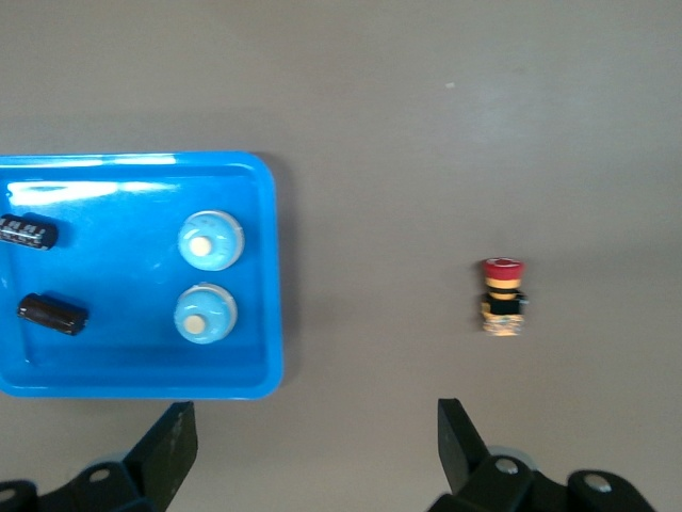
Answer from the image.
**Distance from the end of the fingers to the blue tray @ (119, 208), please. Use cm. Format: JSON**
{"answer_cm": 37.6}

